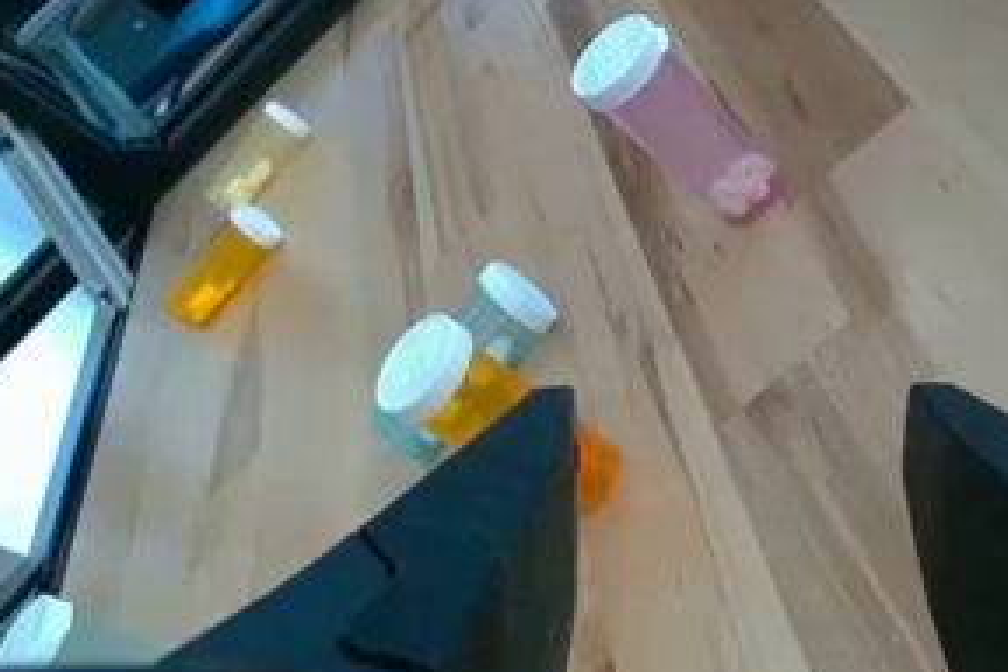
For a 0.049 m opening, is the pink bottle located at <642, 82> narrow enough?
yes

What's the biggest dimension of the pink bottle located at <642, 82>?
around 0.068 m

Out of the yellow bottle located at <246, 246> and the pink bottle located at <642, 82>, which one is the farther away?
the yellow bottle

